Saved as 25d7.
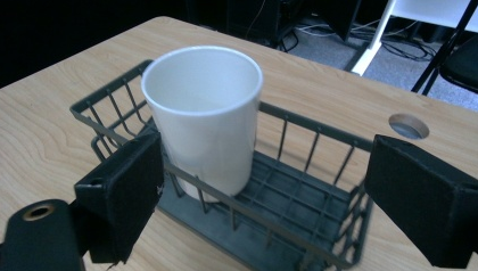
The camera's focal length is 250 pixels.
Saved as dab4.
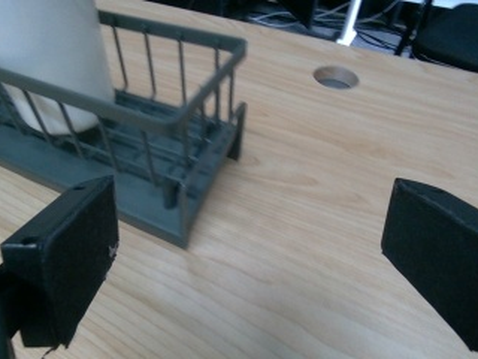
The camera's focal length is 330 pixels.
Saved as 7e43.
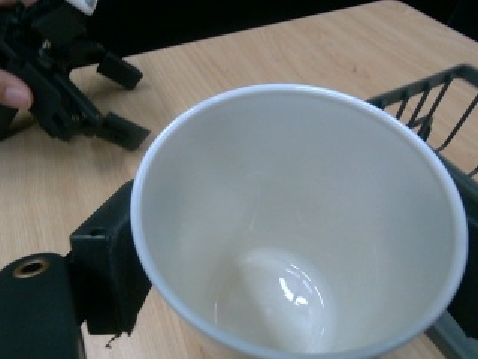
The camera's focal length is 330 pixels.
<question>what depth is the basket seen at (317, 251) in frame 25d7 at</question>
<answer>0.130 m</answer>
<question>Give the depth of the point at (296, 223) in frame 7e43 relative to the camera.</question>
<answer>0.123 m</answer>
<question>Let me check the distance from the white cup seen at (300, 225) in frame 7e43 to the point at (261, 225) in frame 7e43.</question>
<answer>0.015 m</answer>
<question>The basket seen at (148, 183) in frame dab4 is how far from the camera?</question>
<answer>0.224 m</answer>
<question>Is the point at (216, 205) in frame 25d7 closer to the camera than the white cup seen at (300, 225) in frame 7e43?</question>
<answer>no</answer>
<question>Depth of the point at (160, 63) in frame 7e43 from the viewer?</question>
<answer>0.383 m</answer>
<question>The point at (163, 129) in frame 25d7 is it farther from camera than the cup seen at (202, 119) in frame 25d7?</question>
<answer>yes</answer>
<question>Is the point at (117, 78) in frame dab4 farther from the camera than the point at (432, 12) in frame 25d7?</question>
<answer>no</answer>
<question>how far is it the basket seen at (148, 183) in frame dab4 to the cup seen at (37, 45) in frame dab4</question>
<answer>0.104 m</answer>
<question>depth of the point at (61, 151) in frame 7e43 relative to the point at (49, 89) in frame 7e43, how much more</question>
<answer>0.064 m</answer>
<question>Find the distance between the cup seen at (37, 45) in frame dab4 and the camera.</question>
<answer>0.165 m</answer>
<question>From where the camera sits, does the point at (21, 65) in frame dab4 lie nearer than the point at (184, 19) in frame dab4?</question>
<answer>yes</answer>
